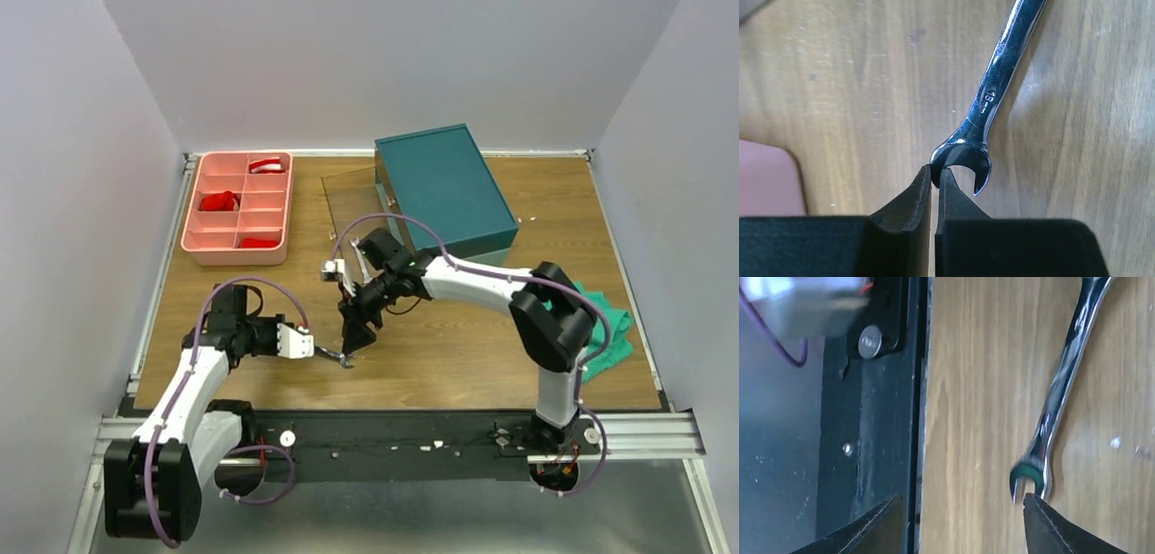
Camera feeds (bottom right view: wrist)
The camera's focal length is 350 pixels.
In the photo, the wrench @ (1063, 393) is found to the right of the gripper.
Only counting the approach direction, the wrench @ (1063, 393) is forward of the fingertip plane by 3.3 inches.
